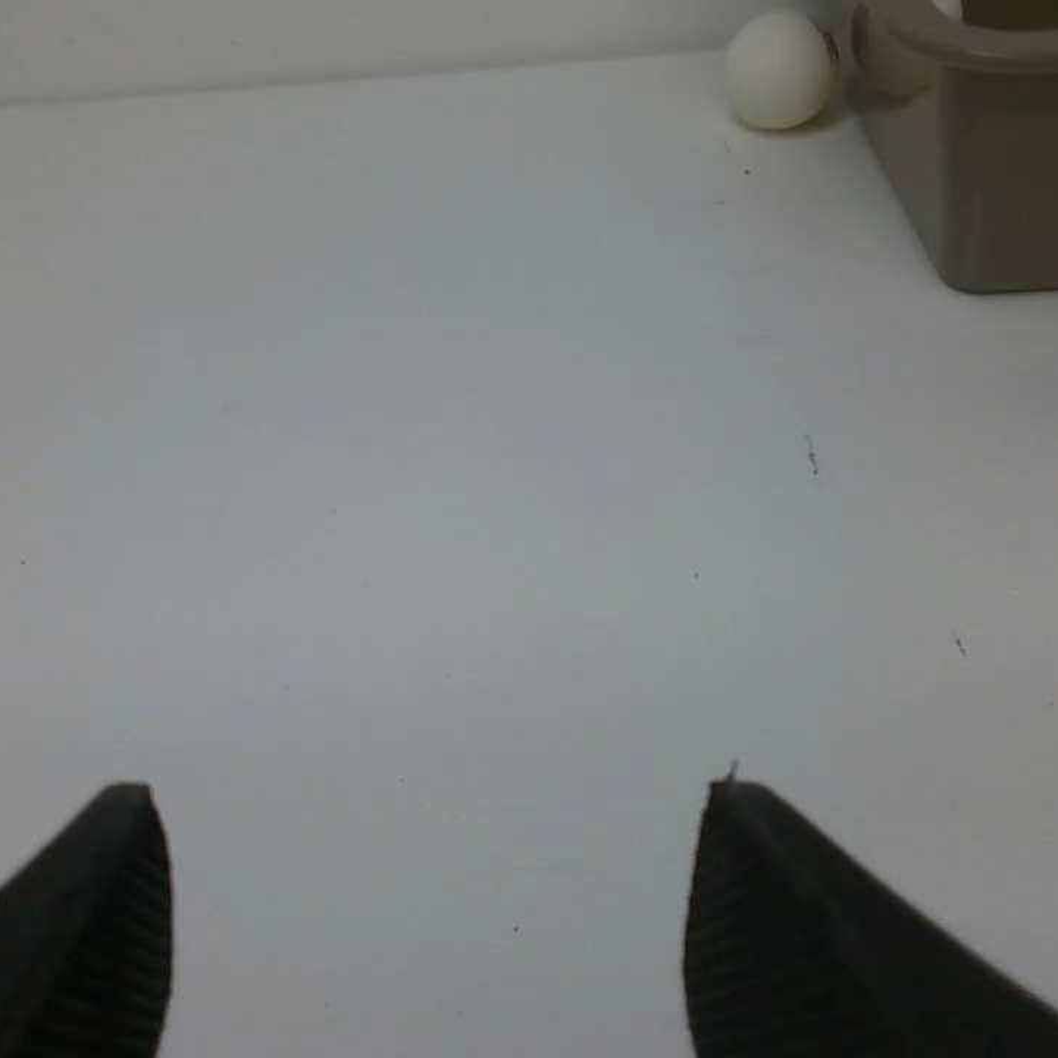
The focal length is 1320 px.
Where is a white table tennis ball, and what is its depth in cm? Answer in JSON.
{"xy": [783, 53], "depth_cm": 45.5}
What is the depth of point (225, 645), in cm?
31.1
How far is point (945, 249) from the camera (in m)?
0.379
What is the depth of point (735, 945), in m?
0.104
